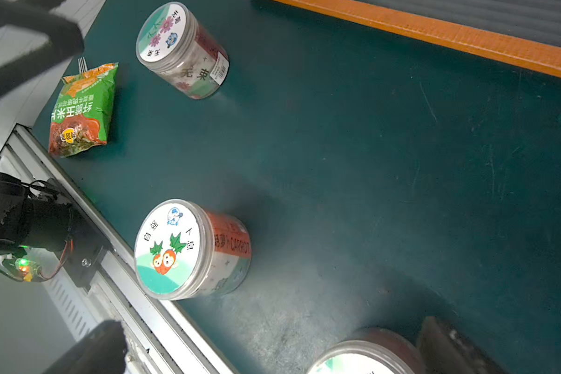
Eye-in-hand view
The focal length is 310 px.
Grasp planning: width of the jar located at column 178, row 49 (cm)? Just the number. 7.8
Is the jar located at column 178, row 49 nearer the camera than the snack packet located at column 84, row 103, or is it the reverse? jar
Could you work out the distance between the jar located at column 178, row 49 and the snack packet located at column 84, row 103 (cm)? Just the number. 23.3
